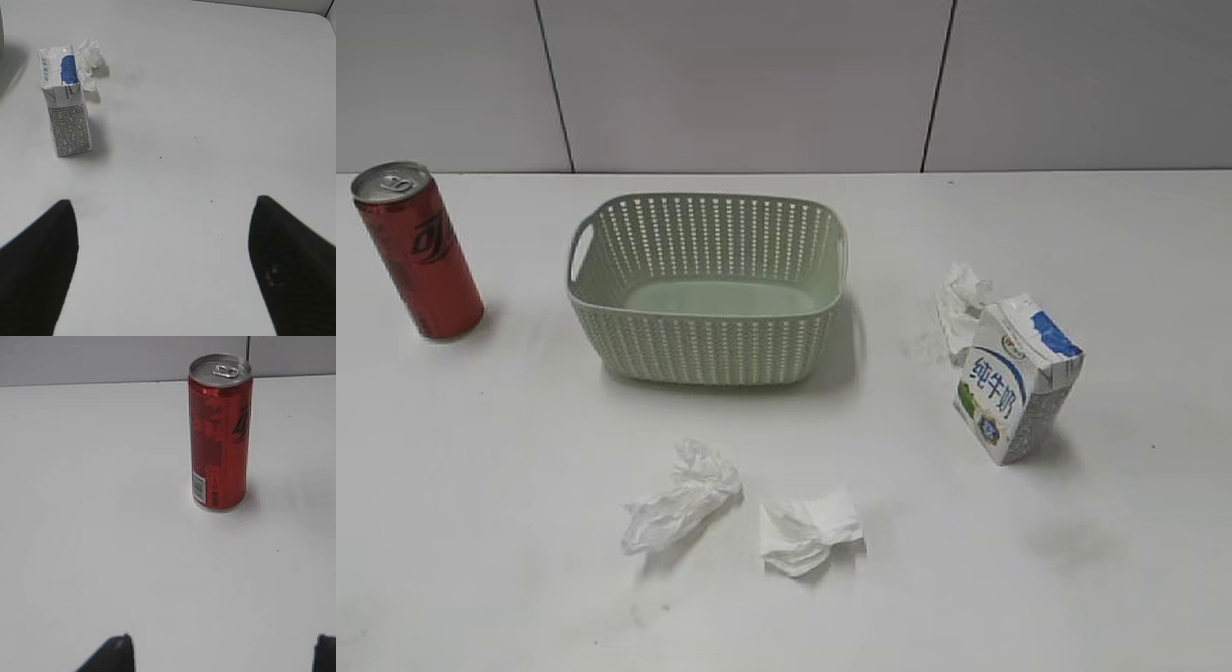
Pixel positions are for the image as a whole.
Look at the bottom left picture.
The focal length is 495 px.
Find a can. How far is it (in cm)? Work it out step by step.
Location: (219, 432)
Edge pixels: (220, 354), (220, 508)
Span in the image = 508 - 354 = 154 px
Actual span ≈ 14.3 cm
Depth = focal length * actual span / span in the image = 495 * 14.3 / 154 = 46.0 cm
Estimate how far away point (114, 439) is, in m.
0.59
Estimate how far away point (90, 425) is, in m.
0.61
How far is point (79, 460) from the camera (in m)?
0.56
